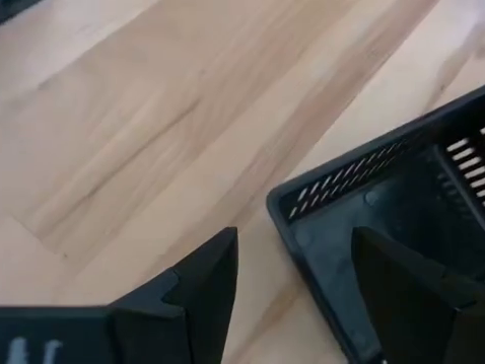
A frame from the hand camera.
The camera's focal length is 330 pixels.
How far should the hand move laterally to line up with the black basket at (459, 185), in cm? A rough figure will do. For the black basket at (459, 185): 11 cm right.
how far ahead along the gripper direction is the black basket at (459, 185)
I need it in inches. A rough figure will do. 4 in forward.
